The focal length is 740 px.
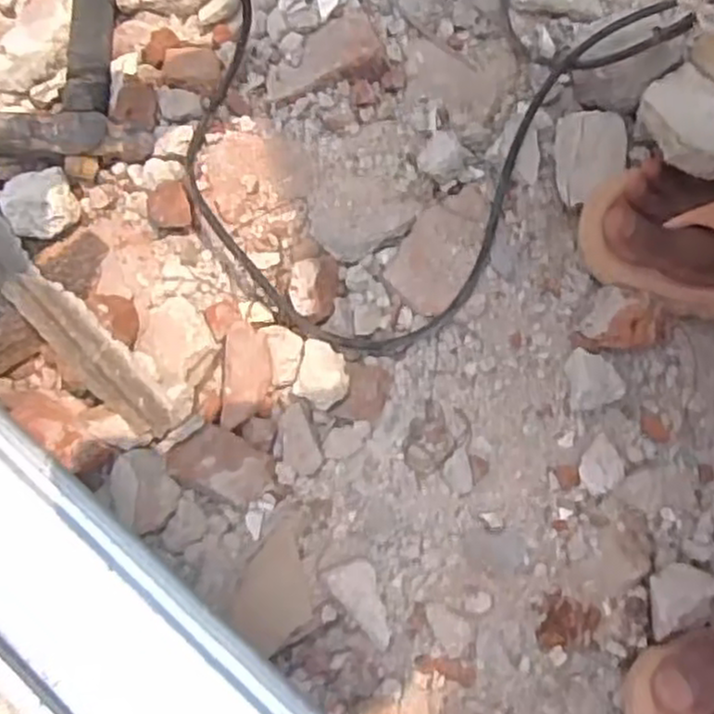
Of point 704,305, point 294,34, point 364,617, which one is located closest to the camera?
point 364,617

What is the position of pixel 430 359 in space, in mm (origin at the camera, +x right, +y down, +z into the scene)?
(49, 0, 496)

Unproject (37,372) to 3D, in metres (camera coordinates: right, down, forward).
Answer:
(-0.209, 0.009, 0.489)

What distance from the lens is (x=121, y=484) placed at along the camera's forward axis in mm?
452

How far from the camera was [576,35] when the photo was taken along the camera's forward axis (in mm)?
557

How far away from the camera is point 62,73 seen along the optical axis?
522mm

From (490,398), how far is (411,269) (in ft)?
0.330

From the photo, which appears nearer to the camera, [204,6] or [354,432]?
[354,432]

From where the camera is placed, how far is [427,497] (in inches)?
18.69

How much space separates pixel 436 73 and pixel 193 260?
23.2cm

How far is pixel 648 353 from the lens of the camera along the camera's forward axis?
49.8 centimetres

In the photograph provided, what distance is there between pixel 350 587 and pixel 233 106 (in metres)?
0.345

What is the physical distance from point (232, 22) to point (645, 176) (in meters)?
0.334

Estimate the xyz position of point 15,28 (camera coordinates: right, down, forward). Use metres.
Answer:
(-0.265, -0.255, 0.545)

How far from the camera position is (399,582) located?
0.457 metres

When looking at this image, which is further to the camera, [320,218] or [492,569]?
[320,218]

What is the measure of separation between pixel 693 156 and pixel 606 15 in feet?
0.555

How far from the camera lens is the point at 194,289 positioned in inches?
19.68

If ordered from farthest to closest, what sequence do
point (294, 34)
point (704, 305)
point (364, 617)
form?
point (294, 34) > point (704, 305) > point (364, 617)

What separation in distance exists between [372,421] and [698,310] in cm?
23.1

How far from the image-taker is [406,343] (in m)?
0.492

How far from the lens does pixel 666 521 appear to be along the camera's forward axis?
1.520 ft
